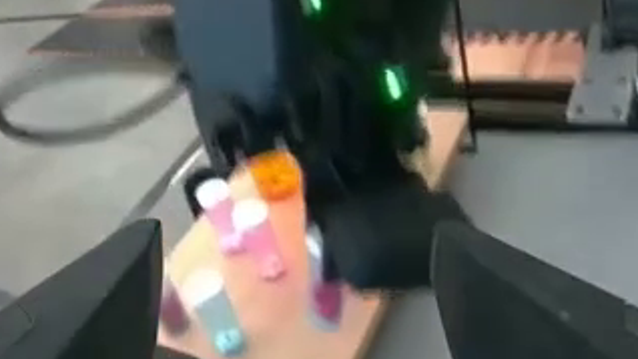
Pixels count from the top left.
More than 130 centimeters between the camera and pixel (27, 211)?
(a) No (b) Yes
b
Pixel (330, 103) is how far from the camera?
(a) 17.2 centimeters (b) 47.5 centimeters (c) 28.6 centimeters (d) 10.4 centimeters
c
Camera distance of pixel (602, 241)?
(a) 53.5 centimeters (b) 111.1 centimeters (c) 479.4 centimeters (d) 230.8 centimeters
a
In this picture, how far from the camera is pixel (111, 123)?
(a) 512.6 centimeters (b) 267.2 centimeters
b
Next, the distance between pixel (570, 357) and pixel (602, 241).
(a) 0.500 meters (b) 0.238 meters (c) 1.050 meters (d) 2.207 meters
a
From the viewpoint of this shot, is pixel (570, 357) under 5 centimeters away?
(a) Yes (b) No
b
